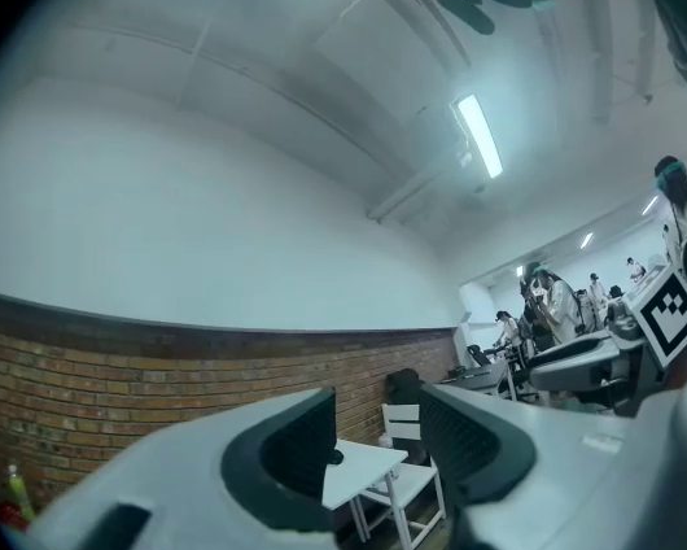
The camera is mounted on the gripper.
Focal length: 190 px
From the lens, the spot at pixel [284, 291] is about 117.4 centimetres away.
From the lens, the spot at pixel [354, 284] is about 160.7 centimetres away.
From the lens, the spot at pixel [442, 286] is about 297.3 centimetres away.
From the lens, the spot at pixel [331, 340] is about 138.0 centimetres away.
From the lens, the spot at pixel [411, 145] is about 196.9 centimetres away.
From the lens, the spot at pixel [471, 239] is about 289.1 centimetres away.
